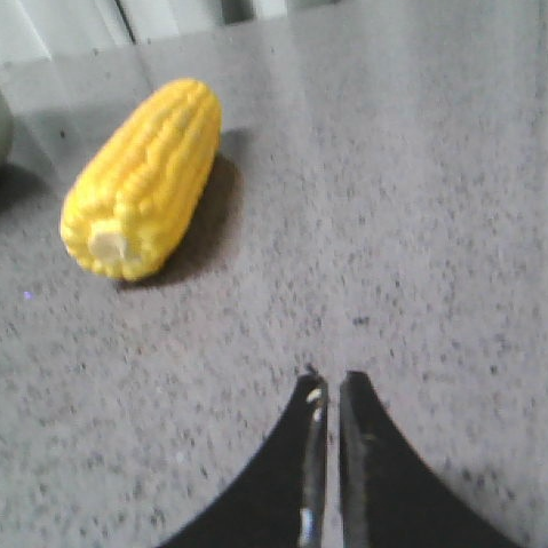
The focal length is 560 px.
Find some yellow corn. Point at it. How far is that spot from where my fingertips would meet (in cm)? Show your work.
Where the fingertips would meet: pixel (332, 413), depth ~ 11.7 cm
Yellow corn: pixel (130, 204), depth ~ 22.1 cm
Ahead = object depth - fingertip depth = 22.1 - 11.7 = 10.4 cm
Right of the fingertips ~ -7.9 cm
Down from the fingertips ~ -5.4 cm
Straight-line distance = sqrt(ahead**2 + right**2 + down**2) = sqrt(10.4**2 + (-7.9)**2 + (-5.4)**2) = 14.1 cm
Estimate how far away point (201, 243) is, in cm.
26.8
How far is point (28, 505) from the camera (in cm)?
16.7
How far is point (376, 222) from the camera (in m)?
0.252
